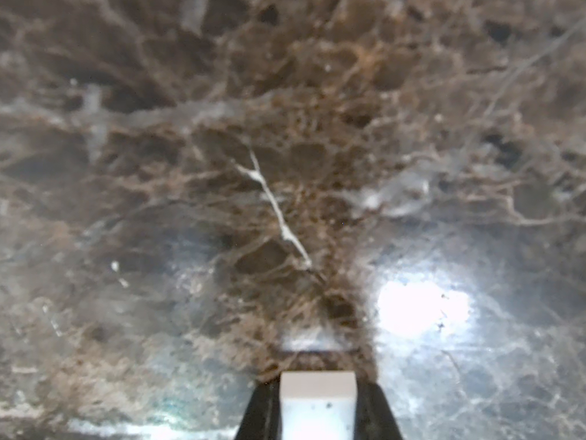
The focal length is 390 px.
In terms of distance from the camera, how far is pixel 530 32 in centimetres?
6.1

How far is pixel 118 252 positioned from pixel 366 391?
61mm

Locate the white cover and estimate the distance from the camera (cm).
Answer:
(315, 418), 9.3 cm

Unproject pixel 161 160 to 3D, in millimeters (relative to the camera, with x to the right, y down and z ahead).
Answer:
(-24, -11, 74)

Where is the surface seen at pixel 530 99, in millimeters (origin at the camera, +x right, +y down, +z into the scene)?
(43, -20, 66)

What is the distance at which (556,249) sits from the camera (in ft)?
0.260

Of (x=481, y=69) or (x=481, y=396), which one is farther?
(x=481, y=396)

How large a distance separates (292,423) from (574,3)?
0.097 metres

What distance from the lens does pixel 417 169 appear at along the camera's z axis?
0.073 metres

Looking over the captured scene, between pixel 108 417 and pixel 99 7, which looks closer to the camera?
pixel 99 7

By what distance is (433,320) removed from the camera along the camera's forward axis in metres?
0.088

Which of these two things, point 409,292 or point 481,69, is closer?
point 481,69

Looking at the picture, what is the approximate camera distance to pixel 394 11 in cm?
6.1

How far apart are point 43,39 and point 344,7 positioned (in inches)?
1.98

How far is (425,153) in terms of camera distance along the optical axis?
7.1 cm

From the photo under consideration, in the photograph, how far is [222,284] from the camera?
0.281ft

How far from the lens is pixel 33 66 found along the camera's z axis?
0.067m

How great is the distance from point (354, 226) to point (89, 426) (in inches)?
3.31
